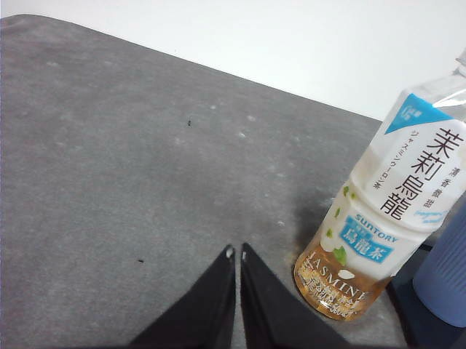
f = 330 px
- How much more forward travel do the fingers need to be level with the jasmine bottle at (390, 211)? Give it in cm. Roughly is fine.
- 8cm
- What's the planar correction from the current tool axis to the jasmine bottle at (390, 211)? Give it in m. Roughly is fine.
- Right 0.09m / down 0.02m
